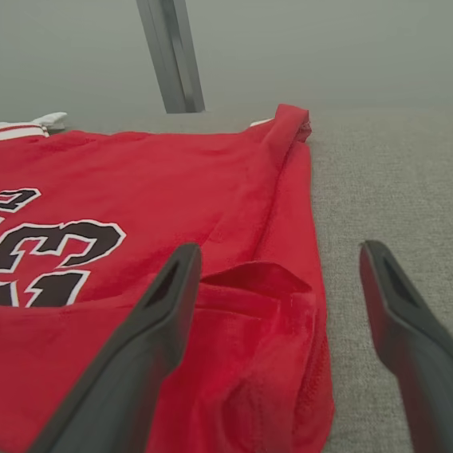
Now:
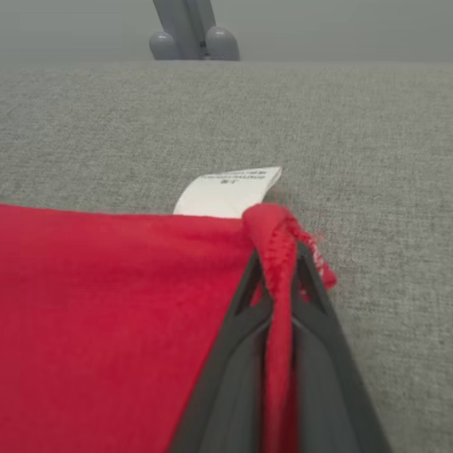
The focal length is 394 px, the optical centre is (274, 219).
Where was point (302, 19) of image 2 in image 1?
[244, 97]
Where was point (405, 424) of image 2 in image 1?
[315, 184]
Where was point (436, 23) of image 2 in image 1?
[332, 97]
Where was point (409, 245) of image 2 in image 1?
[314, 147]
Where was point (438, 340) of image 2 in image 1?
[326, 167]
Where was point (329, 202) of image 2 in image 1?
hidden
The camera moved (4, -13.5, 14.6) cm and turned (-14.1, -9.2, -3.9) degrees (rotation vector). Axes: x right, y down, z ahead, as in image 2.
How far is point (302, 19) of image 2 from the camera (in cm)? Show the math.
Same point in image 1: (244, 97)
Lens distortion: small
With the camera's turn undone = (244, 97) rotated by (14.1, 9.2, 3.9) degrees = (321, -21)
Parallax in y = -21 - 19 = -40 px
Pixels from centre = -21 - 219 = -240 px
Depth = (focal length · move down - pixels from centre · move ahead) / parallax = (394 · (-13.5) - (-240) · 14.6) / (-40) = (-5319 - (-3504)) / (-40) = -1815 / (-40) = 45.4 cm
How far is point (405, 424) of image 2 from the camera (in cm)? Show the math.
Same point in image 1: (315, 184)
Lens distortion: small
With the camera's turn undone = (315, 184) rotated by (14.1, 9.2, 3.9) degrees = (391, 85)
Parallax in y = 85 - 424 = -339 px
Pixels from centre = 85 - 219 = -134 px
Depth = (focal length · move down - pixels from centre · move ahead) / parallax = (394 · (-13.5) - (-134) · 14.6) / (-339) = (-5319 - (-1956.4)) / (-339) = -3362.6 / (-339) = 9.9 cm
